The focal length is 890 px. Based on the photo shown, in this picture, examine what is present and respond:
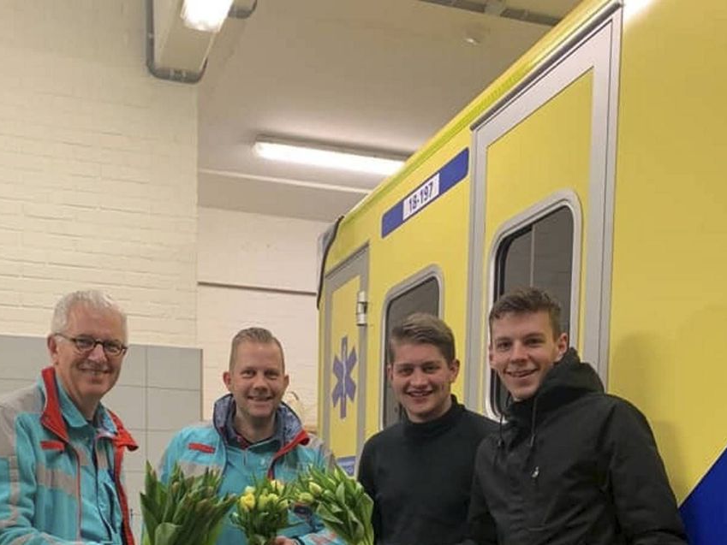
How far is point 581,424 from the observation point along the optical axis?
6.17 ft

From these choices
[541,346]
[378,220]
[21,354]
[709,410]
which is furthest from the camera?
[21,354]

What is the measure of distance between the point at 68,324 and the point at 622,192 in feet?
4.49

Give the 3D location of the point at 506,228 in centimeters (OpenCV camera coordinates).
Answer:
(42, -13, 265)

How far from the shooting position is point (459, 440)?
2.38 metres

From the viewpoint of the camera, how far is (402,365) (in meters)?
2.39

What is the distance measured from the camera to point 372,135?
8.15 m

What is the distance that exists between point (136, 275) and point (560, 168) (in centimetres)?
411

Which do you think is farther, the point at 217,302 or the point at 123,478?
the point at 217,302

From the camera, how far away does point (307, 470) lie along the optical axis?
2251mm

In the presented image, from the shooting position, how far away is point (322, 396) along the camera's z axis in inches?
188

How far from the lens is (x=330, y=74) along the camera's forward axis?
6.96 meters

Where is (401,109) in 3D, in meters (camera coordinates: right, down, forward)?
(0.32, -1.38, 7.55)

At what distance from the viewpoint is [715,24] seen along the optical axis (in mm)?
1742

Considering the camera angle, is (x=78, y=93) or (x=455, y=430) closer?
(x=455, y=430)

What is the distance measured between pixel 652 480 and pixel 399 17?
16.1 feet

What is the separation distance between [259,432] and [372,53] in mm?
4588

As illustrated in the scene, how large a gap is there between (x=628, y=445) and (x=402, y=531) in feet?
2.53

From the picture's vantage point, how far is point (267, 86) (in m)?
7.18

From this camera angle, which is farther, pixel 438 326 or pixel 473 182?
pixel 473 182

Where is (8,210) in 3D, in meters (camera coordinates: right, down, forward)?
(-2.24, -0.39, 5.57)

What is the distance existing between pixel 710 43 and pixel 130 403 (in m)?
4.70

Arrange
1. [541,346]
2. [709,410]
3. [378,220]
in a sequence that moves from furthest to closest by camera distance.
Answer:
[378,220] > [541,346] > [709,410]
